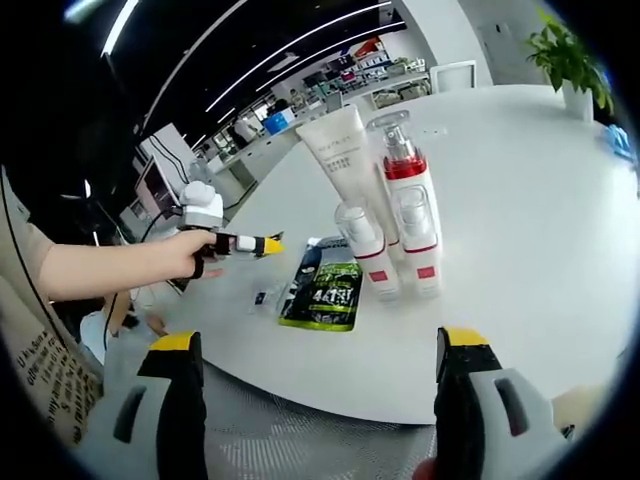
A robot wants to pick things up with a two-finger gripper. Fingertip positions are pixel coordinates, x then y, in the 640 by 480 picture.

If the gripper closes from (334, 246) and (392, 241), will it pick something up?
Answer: Yes

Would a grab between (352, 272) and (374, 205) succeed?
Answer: No

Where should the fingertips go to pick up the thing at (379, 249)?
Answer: [[340, 240], [389, 229]]

